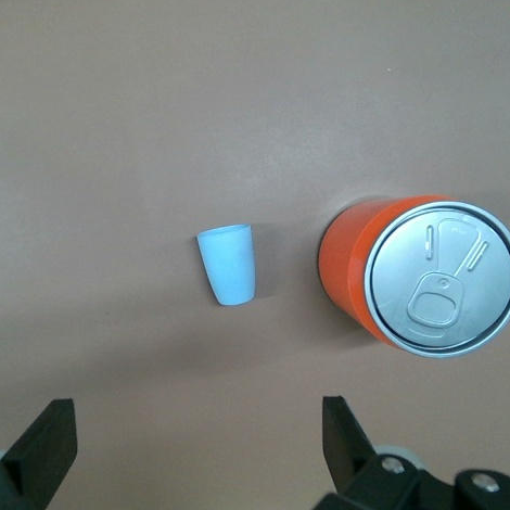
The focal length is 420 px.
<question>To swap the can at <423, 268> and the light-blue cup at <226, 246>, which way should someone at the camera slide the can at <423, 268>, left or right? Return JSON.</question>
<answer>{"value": "left"}</answer>
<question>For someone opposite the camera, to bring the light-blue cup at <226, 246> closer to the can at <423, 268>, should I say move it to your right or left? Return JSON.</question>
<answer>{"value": "left"}</answer>
